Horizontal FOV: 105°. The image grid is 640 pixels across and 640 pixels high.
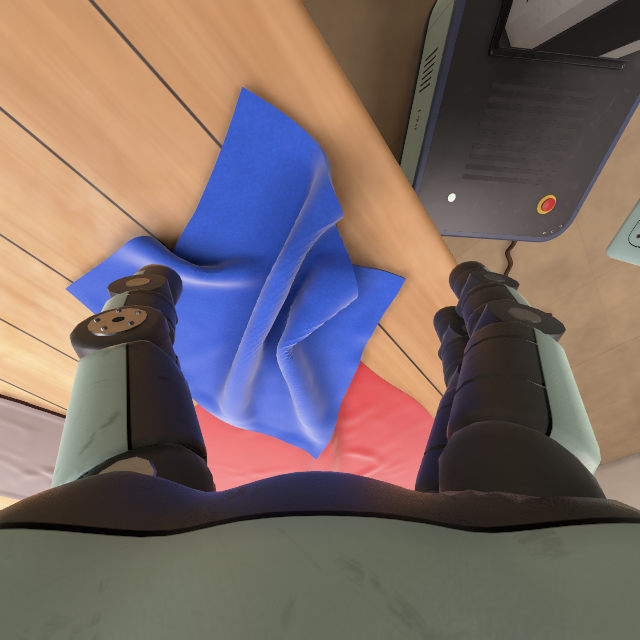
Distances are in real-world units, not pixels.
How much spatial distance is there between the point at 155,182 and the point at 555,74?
2.803 ft

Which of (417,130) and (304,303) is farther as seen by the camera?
(417,130)

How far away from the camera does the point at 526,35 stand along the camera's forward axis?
467 mm

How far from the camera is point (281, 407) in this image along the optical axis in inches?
13.26

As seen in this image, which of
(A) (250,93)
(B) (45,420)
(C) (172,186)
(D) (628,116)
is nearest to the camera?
(A) (250,93)

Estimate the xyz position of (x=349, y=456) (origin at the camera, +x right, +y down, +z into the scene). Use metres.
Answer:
(0.049, 0.226, 0.407)

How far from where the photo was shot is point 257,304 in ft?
0.713

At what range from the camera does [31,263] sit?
0.233 meters

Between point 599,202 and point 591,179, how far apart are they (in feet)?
1.412

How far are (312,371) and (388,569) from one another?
275 mm

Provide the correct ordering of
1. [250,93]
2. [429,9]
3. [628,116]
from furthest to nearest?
[429,9] > [628,116] > [250,93]

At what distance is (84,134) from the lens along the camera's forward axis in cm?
18.4

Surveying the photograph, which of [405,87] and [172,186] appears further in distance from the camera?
[405,87]

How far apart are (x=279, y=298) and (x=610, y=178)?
1357 millimetres

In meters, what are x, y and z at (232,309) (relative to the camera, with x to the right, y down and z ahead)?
(-0.092, -0.011, 0.259)

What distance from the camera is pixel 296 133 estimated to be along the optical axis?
18.1cm

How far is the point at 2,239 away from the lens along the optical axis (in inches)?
8.72

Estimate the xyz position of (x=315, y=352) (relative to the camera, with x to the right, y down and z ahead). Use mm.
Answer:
(-5, 38, 288)

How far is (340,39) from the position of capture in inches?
27.09

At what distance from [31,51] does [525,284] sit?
1.436m

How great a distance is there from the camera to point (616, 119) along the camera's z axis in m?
0.585

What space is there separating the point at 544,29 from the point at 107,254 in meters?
0.790

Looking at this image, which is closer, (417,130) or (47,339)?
(47,339)
